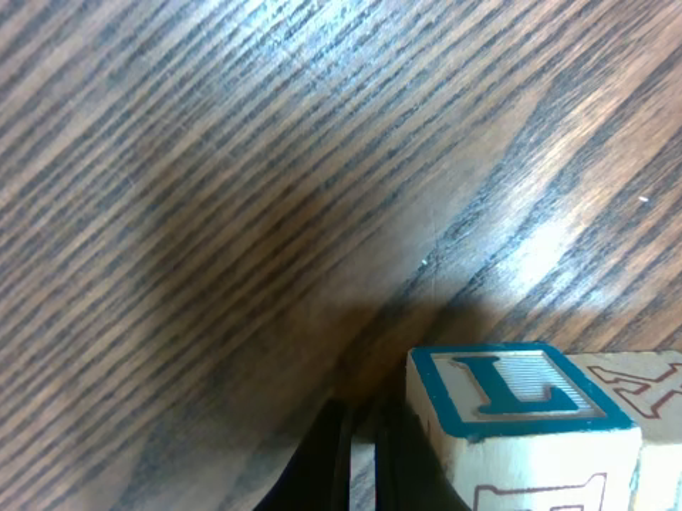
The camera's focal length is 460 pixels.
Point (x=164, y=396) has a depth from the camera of 0.093 meters.
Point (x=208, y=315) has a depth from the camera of 0.089 meters.
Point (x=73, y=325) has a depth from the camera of 0.089 meters.
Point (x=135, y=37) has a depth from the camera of 0.076 meters.
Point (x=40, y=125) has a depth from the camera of 0.079 meters.
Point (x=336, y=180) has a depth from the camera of 0.084 meters.
